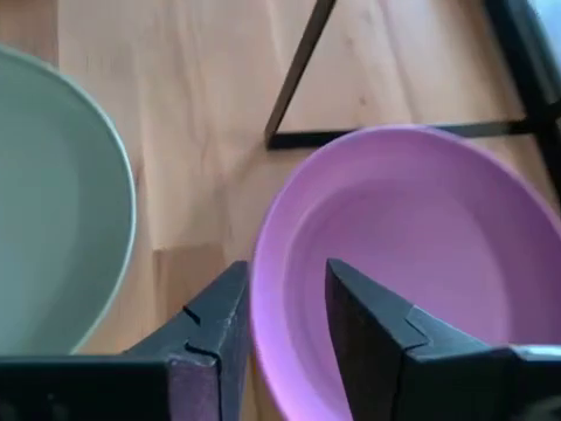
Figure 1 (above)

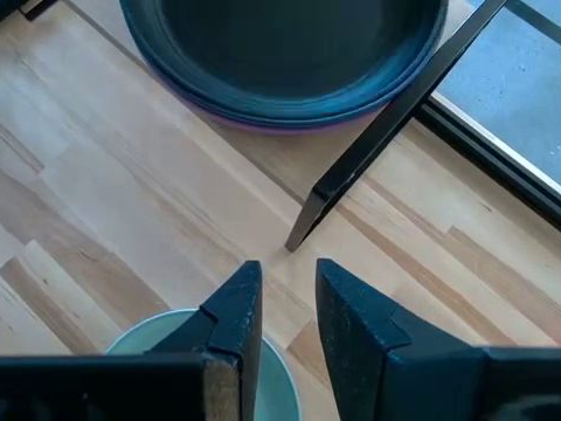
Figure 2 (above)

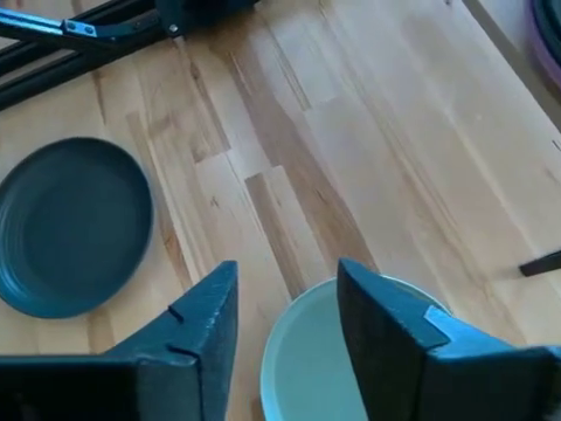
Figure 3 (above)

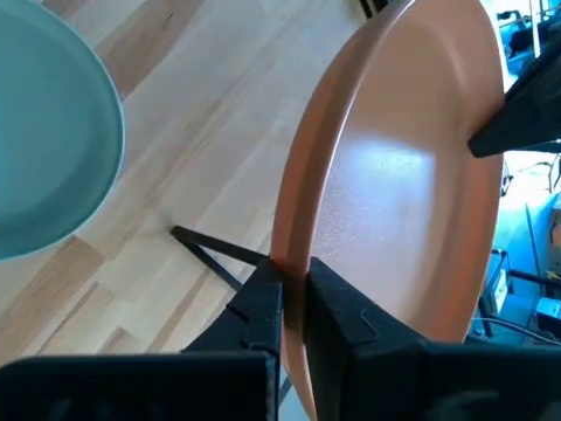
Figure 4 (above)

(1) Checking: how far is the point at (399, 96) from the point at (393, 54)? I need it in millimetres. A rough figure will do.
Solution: About 20 mm.
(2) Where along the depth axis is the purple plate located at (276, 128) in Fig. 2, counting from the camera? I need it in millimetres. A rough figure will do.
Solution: About 211 mm.
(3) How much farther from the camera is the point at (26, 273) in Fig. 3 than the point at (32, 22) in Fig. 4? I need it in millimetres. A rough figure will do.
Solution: 133 mm.
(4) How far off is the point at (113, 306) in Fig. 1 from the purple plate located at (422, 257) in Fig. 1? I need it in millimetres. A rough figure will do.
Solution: About 178 mm.
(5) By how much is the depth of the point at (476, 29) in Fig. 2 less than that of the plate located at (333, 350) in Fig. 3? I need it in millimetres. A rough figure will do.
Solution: 112 mm.
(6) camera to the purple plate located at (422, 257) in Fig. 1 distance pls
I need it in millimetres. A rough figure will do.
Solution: About 235 mm.
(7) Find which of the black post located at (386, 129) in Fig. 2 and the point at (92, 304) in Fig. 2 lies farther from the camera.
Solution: The point at (92, 304) in Fig. 2.
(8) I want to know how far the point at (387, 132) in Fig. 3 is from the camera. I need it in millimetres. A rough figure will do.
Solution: About 411 mm.
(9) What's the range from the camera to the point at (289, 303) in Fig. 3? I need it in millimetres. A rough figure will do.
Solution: About 370 mm.
